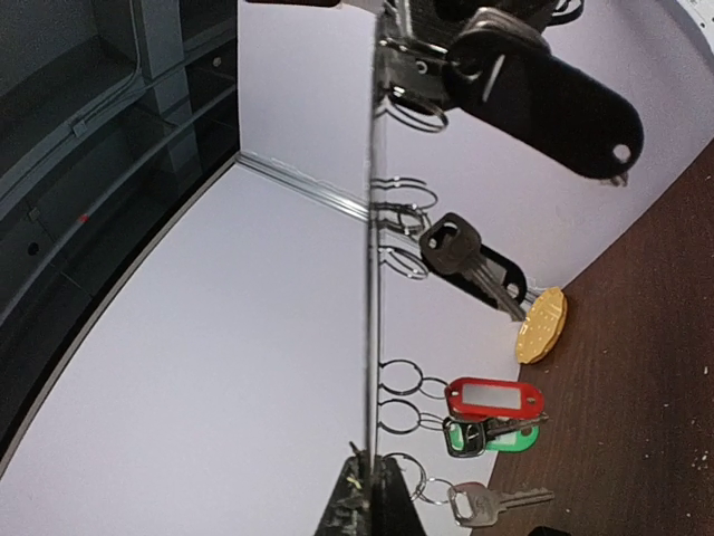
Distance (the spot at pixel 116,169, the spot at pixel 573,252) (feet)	10.2
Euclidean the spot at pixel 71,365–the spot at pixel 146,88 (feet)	7.3
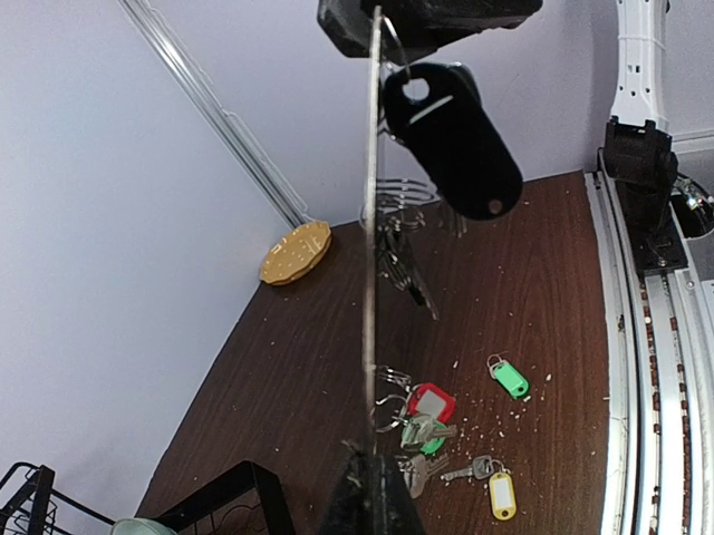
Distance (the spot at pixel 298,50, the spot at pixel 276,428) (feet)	2.2
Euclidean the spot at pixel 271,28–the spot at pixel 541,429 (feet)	2.5
